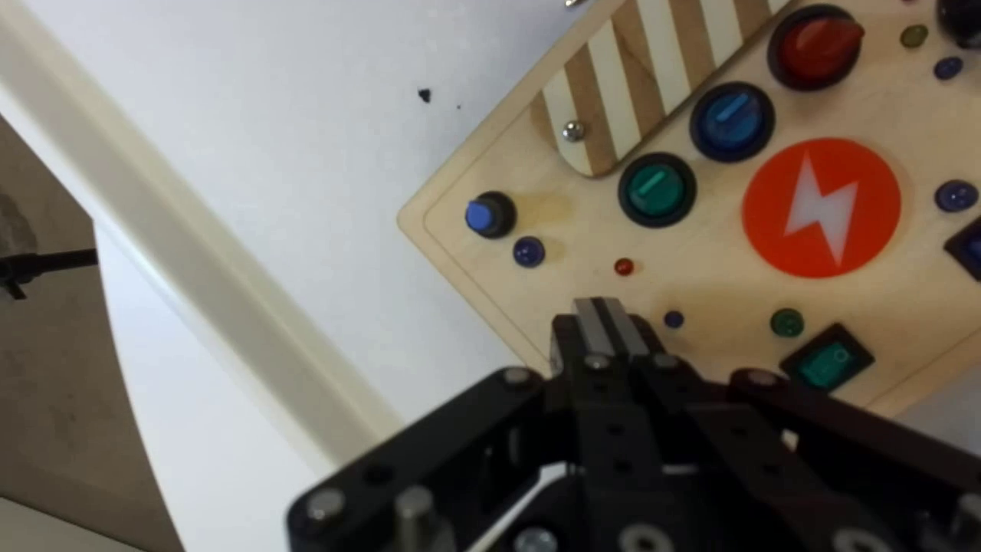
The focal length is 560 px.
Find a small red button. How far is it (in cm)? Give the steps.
Pixel: (822, 43)
Edges: (787, 33), (852, 60)
Size in the image = √((852 - 787)² + (60 - 33)²) = 70 px
Physical size ≈ 1.8 cm
Distance from the camera = focal length · physical size / size in the image = 560 · 1.8 / 70 = 14.4 cm
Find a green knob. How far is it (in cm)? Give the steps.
Pixel: (655, 186)
Edges: (629, 199), (682, 181)
Size in the image = √((682 - 629)² + (199 - 181)²) = 56 px
Physical size ≈ 1.6 cm
Distance from the camera = focal length · physical size / size in the image = 560 · 1.6 / 56 = 16.0 cm
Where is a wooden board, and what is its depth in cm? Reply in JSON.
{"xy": [904, 301], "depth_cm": 15.6}
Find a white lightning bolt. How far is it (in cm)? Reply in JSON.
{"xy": [825, 209], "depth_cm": 15.7}
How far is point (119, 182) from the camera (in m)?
0.25
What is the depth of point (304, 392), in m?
0.24
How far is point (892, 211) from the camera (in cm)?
15.3
